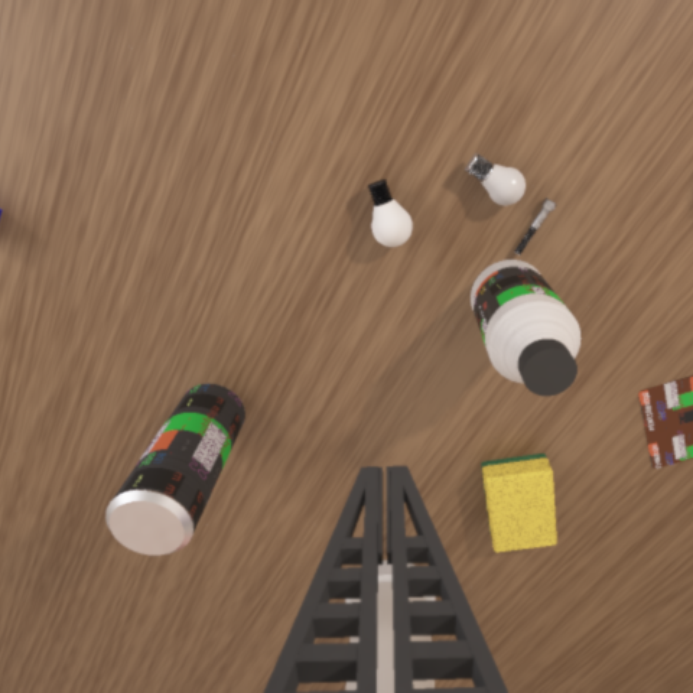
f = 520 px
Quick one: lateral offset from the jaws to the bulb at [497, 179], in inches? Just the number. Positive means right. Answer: 2.9
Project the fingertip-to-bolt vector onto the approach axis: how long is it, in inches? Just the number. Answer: 10.0
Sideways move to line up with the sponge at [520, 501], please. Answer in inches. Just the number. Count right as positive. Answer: 4.6
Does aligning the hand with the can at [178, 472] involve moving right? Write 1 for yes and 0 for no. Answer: 0
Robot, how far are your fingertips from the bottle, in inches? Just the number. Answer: 7.5
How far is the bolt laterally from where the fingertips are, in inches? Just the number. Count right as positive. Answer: 4.2
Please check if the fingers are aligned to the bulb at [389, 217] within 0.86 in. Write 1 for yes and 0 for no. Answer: 1
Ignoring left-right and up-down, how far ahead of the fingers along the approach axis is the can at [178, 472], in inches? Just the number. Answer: 6.2
